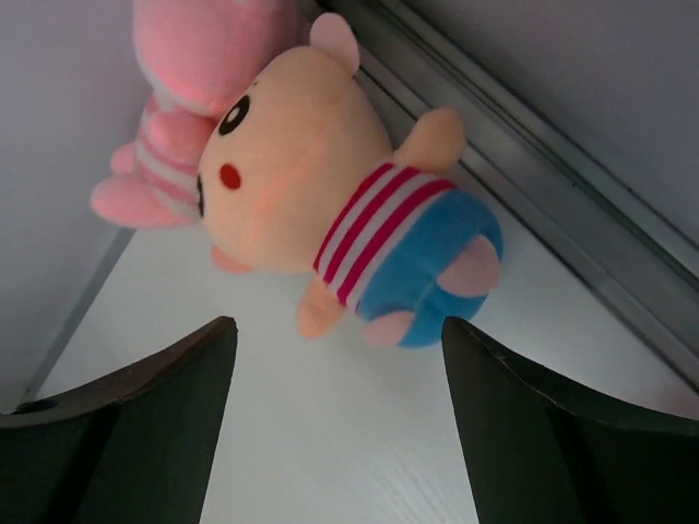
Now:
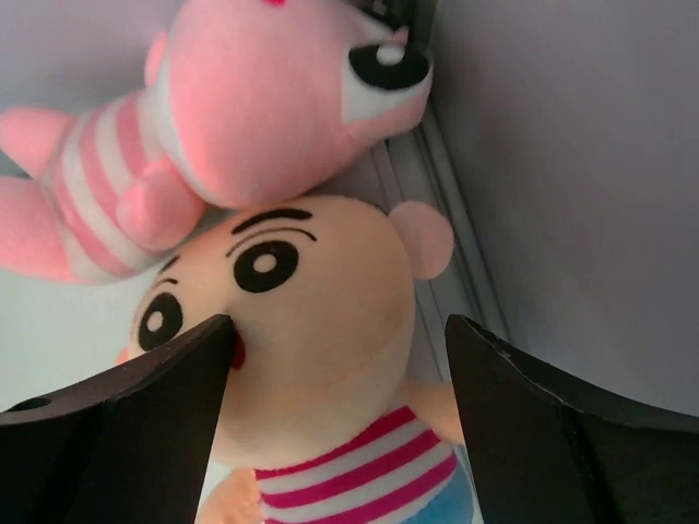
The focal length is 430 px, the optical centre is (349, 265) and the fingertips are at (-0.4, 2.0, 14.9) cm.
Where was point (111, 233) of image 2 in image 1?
[171, 171]
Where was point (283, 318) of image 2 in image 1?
[249, 138]
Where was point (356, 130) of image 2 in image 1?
[250, 3]
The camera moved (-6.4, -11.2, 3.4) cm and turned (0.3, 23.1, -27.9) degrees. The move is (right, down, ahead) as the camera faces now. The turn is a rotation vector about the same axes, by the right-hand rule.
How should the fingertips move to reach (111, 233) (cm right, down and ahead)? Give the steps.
Match in image 1: (171, 171)
Lens distortion: small
Corrected for the turn = (171, 171) rotated by (-0.3, -23.1, 27.9) degrees = (15, 7)
Disparity in y = 7 - 233 = -226 px
Pixels from centre = 7 - 265 = -258 px
Depth = (focal length * move down - pixels from centre * move ahead) / disparity = (430 * (-11.2) - (-258) * 3.4) / (-226) = (-4816 - (-877.2)) / (-226) = -3938.8 / (-226) = 17.4 cm
Right of the camera = (x - centre x) * depth / focal length = (111 - 349) * 17.4 / 430 = -9.6 cm
Down from the camera = (y - centre y) * depth / focal length = (233 - 265) * 17.4 / 430 = -1.3 cm
Offset = (right, down, depth) - fingertips = (-9.6, -1.3, 17.4) - (-0.4, 2.0, 14.9) = (-9.2, -3.3, 2.5) cm
Between the fingers? no
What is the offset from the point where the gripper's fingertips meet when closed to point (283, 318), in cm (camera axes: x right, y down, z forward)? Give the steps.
Match in image 1: (249, 138)
Lens distortion: small
Corrected for the turn = (249, 138) rotated by (-0.3, -23.1, 27.9) degrees = (134, 37)
Disparity in y = 37 - 318 = -281 px
Pixels from centre = 37 - 265 = -228 px
Depth = (focal length * move down - pixels from centre * move ahead) / disparity = (430 * (-11.2) - (-228) * 3.4) / (-281) = (-4816 - (-775.2)) / (-281) = -4040.8 / (-281) = 14.4 cm
Right of the camera = (x - centre x) * depth / focal length = (283 - 349) * 14.4 / 430 = -2.2 cm
Down from the camera = (y - centre y) * depth / focal length = (318 - 265) * 14.4 / 430 = 1.8 cm
Offset = (right, down, depth) - fingertips = (-2.2, 1.8, 14.4) - (-0.4, 2.0, 14.9) = (-1.8, -0.2, -0.5) cm
Between the fingers? yes
